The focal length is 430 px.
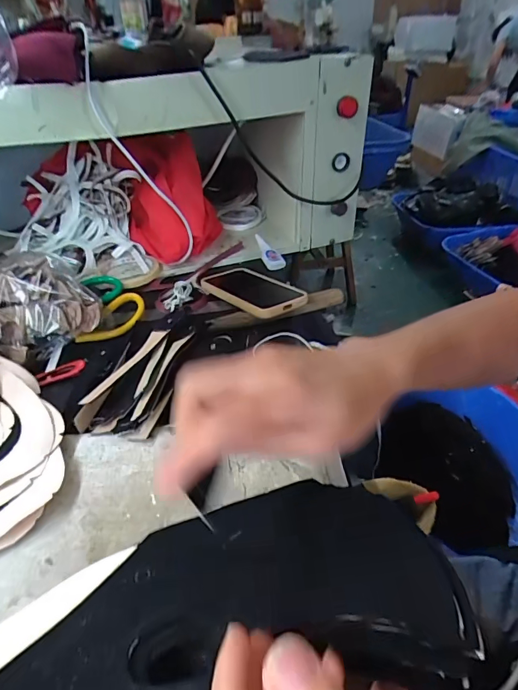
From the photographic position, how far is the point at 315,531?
0.254 metres

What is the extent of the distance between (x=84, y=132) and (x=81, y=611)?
52.2cm

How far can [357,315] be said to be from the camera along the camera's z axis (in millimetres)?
1789

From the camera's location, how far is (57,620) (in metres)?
0.219

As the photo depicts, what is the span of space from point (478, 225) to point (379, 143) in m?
0.950

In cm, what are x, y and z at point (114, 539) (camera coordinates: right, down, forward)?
(-10.3, 13.9, 30.5)

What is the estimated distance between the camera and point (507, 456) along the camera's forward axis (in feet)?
3.628

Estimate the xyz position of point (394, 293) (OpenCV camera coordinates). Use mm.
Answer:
(618, -233, 1957)

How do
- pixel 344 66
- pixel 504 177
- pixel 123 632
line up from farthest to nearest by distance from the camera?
pixel 504 177 → pixel 344 66 → pixel 123 632

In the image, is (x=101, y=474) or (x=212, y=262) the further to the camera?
(x=212, y=262)

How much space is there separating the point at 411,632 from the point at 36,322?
467mm

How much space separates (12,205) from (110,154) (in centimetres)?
25.3

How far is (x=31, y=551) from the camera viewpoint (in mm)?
299

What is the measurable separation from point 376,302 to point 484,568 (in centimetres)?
157.6

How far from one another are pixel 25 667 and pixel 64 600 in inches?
1.20

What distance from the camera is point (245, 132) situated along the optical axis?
0.644 meters

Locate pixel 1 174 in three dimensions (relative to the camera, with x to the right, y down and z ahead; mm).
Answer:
(-428, -284, 714)

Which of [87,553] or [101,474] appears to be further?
[101,474]

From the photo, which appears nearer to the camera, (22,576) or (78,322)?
(22,576)

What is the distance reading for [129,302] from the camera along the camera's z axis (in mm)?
596

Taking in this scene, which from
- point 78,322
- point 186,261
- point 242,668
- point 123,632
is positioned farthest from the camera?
point 186,261

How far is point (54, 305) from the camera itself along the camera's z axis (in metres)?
0.488

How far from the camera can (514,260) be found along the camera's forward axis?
181.1 centimetres
